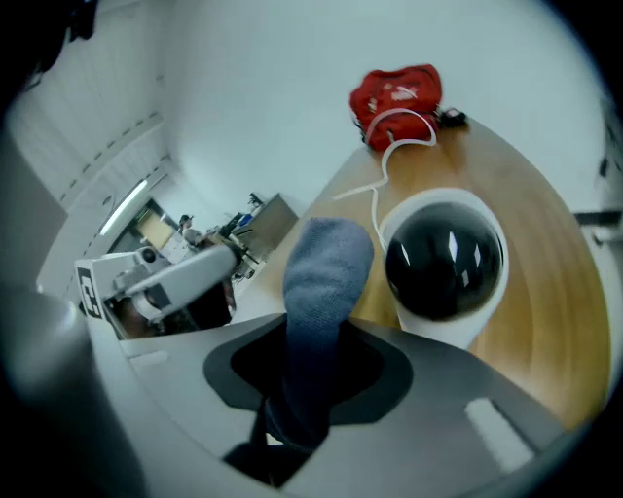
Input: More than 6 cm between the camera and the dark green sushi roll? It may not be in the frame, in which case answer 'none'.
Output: none
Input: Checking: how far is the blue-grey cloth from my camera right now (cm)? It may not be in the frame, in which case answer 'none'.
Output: 9.1 cm
